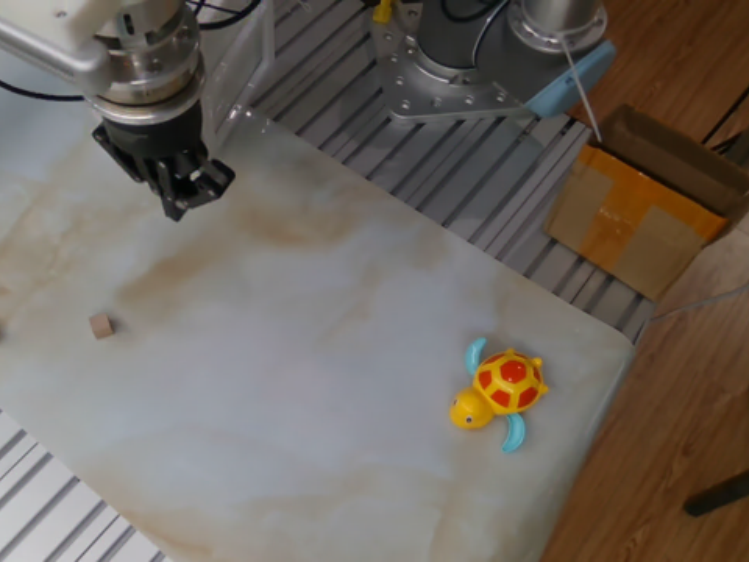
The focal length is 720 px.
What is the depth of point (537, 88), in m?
0.876
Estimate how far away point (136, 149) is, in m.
0.530
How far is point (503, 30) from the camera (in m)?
0.885
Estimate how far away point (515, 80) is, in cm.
89.5
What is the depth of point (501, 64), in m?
0.900
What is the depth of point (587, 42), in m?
0.824
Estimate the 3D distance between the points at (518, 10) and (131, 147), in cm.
53.2
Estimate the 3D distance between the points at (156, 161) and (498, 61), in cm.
52.1
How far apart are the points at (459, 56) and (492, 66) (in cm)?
7.0
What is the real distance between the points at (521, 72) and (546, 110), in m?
0.055
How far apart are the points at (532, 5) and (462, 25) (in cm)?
12.8
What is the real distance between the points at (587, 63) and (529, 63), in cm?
6.5
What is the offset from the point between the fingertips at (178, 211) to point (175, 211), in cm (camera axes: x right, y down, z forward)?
0.1, 0.2, -2.2
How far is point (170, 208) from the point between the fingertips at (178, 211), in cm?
2.4
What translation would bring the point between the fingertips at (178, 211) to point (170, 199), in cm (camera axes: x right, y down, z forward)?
0.1, -0.7, -4.3
